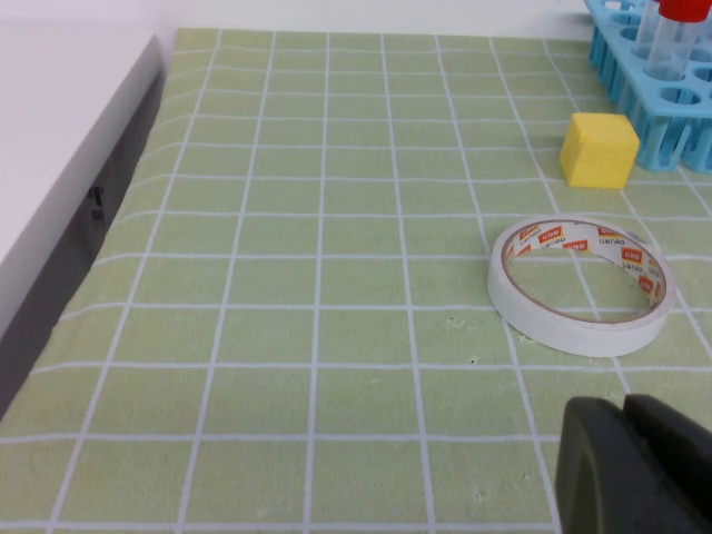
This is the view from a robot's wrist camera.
**Question:** Tell me which of the tape roll and the cap located at (691, 16) is more distant from the lens.
A: the tape roll
B: the cap
**Answer:** B: the cap

**Question:** What width must the gripper clear to close on the yellow cube?
A: 0.079 m
B: 0.018 m
C: 0.029 m
D: 0.048 m
**Answer:** D: 0.048 m

**Question:** Where along the depth axis is the blue rack, counting from the camera?
A: 0.927 m
B: 0.438 m
**Answer:** B: 0.438 m

